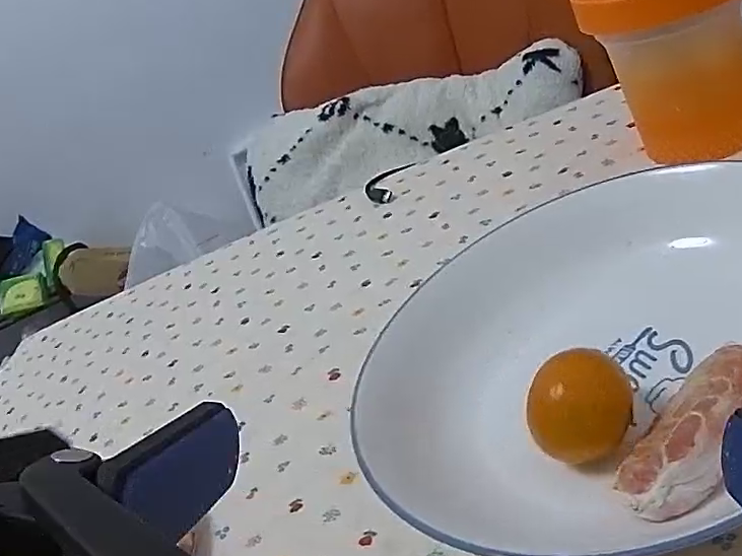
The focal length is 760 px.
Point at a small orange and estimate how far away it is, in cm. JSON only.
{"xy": [582, 408], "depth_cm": 23.7}
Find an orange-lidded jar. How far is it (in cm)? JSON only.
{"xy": [666, 14], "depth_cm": 36.8}
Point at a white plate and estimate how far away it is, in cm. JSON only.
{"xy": [666, 266], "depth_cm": 32.5}
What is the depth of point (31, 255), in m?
1.824
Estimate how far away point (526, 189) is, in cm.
47.5
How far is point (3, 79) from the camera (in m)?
1.702
